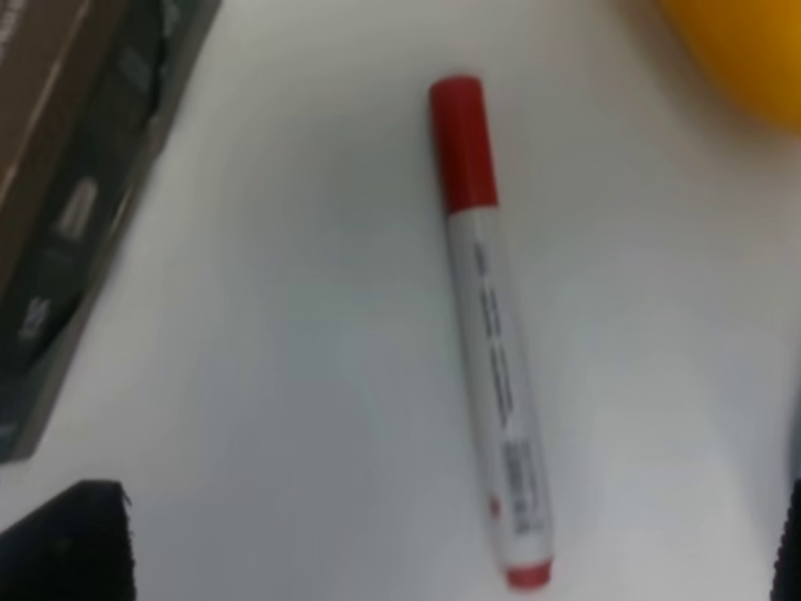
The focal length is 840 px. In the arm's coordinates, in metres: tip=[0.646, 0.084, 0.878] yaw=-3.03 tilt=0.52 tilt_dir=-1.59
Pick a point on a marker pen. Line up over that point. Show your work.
Marker pen: pixel (503, 416)
Spot straight below the gripper: (403, 484)
Error right in the image ≈ 0.026 m
Error up in the image ≈ 0.019 m
Image right, in the arm's axes = (cos(yaw), sin(yaw)) = (cos(-3.03), sin(-3.03)) = (-0.994, -0.111)
Image up, in the arm's axes = (-sin(yaw), cos(yaw)) = (0.111, -0.994)
Move = error right × image right + error up × image up = 0.026 × (-0.994, -0.111) + 0.019 × (0.111, -0.994) = (-0.024, -0.022) m
New position = tip + move = (0.646, 0.084) + (-0.024, -0.022) = (0.622, 0.062) m
Length of the move = √((-0.024)² + (-0.022)²) = 0.033 m
Lined up to begin with (within 0.02 m)? 0.033 ≥ 0.02, so no
